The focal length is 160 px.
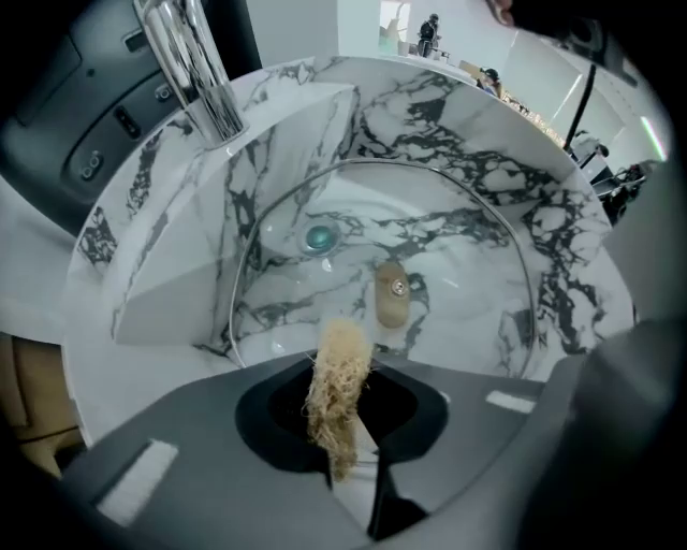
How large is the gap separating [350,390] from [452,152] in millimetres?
308

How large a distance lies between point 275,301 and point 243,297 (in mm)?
47

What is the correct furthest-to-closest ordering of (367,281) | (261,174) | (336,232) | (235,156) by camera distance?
(336,232), (367,281), (261,174), (235,156)

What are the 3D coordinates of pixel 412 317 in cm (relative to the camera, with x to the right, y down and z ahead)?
(8.5, 5.2, 17.3)

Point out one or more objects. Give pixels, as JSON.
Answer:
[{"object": "loofah", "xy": [339, 381]}, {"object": "glass lid", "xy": [440, 263]}]

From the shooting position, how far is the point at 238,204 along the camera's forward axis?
0.124m

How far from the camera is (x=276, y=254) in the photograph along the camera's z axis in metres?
0.209

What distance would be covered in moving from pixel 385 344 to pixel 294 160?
0.741 feet

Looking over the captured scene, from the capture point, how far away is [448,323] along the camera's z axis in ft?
0.547

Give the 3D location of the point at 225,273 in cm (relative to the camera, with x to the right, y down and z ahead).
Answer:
(-11.6, 0.1, 14.8)

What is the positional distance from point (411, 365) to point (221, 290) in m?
0.185

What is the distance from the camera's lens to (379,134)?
0.217 metres

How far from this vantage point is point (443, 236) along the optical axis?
205mm

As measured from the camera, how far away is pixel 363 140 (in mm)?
240

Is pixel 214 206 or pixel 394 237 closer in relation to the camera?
pixel 214 206

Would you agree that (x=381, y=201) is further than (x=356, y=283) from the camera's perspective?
Yes

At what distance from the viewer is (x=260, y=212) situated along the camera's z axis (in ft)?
0.502

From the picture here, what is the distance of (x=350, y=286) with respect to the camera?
0.190 metres
